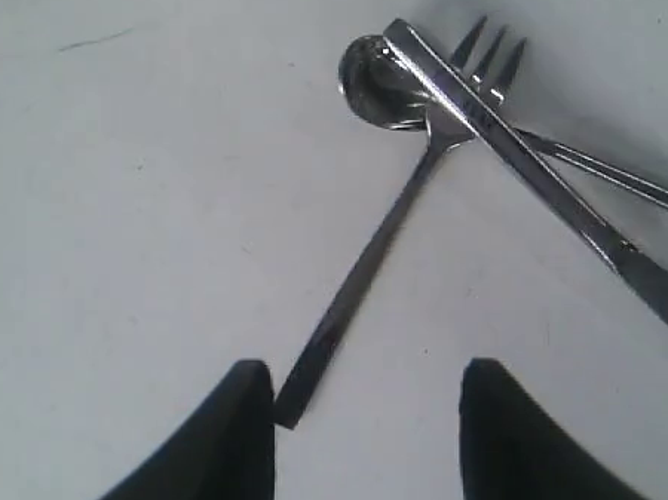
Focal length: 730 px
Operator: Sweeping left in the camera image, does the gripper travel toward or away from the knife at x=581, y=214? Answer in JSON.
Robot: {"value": "away from"}
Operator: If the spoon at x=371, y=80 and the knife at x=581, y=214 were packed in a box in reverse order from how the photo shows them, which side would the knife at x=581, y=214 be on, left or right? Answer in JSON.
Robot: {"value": "left"}
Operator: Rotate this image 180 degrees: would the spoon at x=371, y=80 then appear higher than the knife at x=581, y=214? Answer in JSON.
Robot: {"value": "no"}
